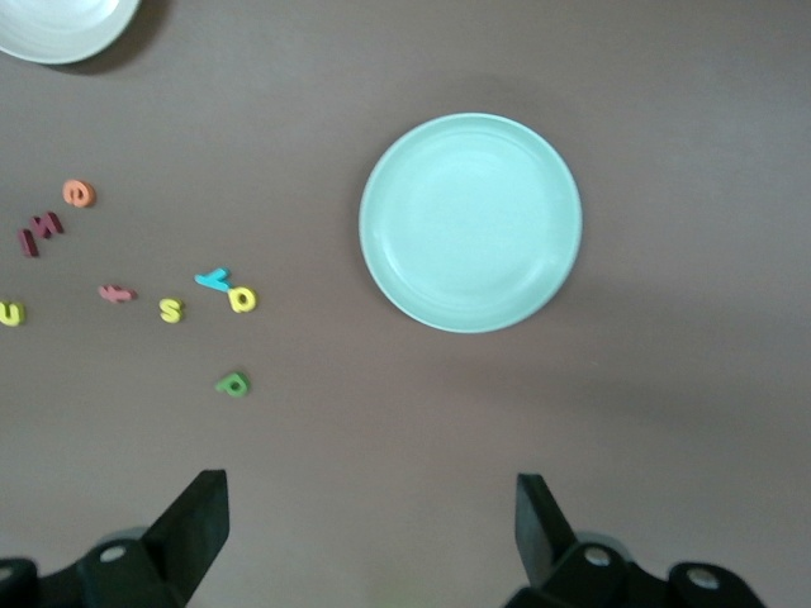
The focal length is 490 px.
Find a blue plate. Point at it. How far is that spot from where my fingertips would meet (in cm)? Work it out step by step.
Where the fingertips would meet: at (376, 484), depth ≈ 16.4 cm
Blue plate: at (472, 221), depth ≈ 46.4 cm
Ahead = object depth - fingertip depth = 46.4 - 16.4 = 30.0 cm
Right of the fingertips ≈ 7.1 cm
Down from the fingertips ≈ -14.0 cm
Total distance = √(ahead² + right² + down²) = √(30.0² + 7.1² + (-14.0)²) = 33.9 cm
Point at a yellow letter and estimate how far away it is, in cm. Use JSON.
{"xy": [243, 298], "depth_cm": 50.8}
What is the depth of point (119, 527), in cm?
60.7
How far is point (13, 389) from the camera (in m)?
0.557
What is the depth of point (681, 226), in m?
0.457
